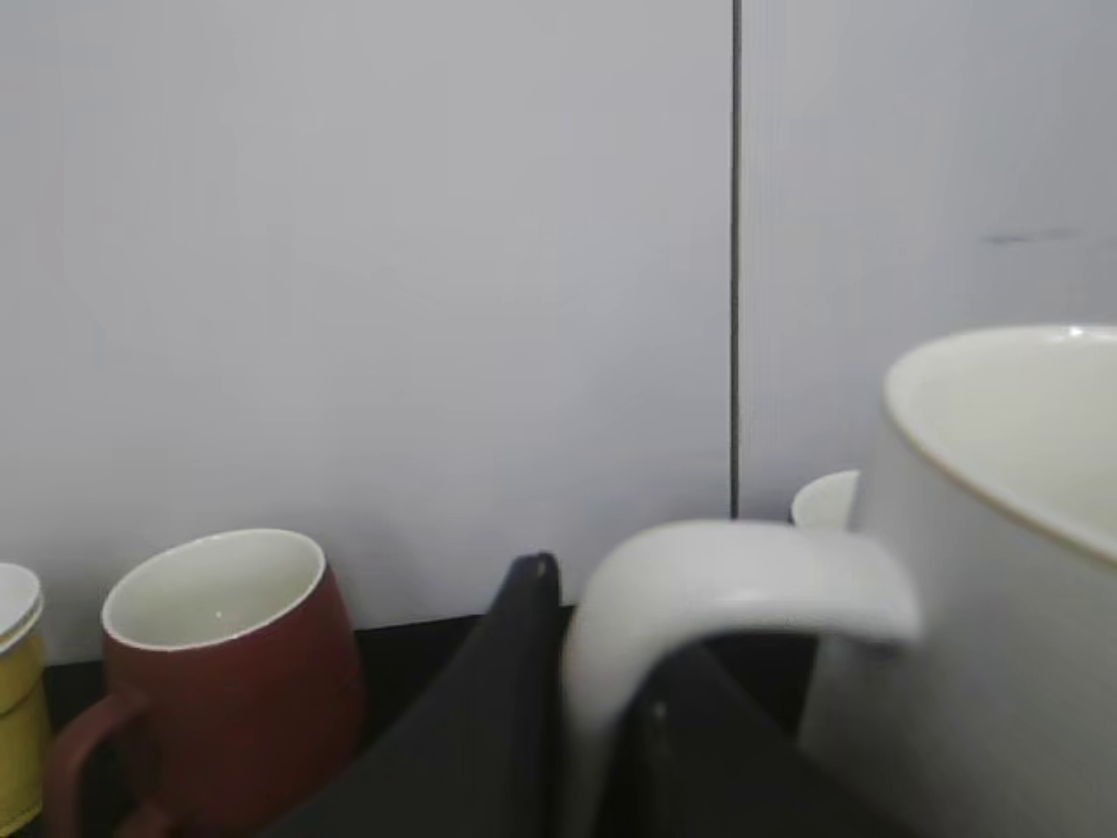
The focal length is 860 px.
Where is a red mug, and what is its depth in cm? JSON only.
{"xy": [217, 674], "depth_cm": 28.7}
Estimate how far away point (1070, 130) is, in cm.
39.6
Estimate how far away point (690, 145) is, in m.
0.382
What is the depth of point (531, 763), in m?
0.070
